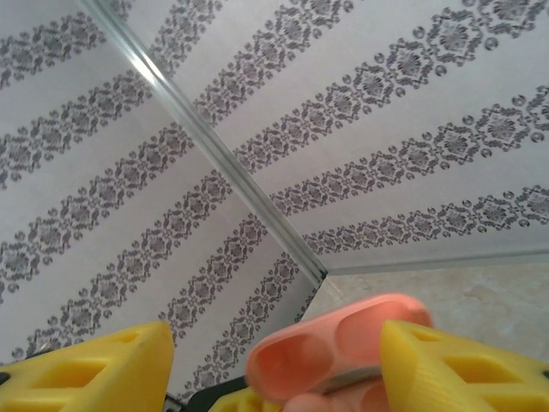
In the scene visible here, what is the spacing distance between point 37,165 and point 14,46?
0.713ft

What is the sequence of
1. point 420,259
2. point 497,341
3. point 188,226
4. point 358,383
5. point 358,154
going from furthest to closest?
point 188,226
point 420,259
point 358,154
point 497,341
point 358,383

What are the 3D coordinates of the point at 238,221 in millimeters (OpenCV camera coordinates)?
(-86, 29, 796)

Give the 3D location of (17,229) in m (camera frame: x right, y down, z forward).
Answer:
(-0.419, 0.033, 0.543)

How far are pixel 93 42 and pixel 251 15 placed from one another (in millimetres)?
361

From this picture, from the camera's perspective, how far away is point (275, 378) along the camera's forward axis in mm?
109

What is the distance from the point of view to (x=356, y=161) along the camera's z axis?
1.985 feet

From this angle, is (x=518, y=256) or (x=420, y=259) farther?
(x=420, y=259)

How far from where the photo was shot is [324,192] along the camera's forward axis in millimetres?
702

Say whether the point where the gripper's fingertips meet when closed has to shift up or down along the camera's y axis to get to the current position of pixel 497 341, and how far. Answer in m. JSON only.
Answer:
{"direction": "down", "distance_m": 0.137}

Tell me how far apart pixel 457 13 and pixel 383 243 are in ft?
1.434

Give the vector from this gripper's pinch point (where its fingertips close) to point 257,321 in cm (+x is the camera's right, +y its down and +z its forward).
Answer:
(-4.0, 22.1, 68.1)

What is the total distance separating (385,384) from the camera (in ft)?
0.298

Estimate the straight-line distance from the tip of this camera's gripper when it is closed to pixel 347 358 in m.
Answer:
0.025

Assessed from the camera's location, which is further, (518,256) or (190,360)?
(190,360)

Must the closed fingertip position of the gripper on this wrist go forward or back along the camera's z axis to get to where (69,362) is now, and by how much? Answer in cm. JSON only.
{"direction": "back", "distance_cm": 2.3}

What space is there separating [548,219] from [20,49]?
0.906 metres

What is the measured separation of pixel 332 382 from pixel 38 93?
0.713 meters

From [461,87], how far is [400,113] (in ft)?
0.290

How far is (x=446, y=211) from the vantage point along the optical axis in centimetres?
56.7

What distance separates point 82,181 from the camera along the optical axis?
0.615 metres

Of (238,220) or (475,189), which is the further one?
(238,220)

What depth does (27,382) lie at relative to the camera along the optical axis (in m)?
0.062

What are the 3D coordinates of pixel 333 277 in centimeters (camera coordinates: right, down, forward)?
(14.0, 16.2, 80.5)

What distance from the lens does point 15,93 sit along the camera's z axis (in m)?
0.578

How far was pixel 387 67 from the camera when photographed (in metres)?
0.468

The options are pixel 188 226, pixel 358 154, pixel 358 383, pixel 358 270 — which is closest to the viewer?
pixel 358 383
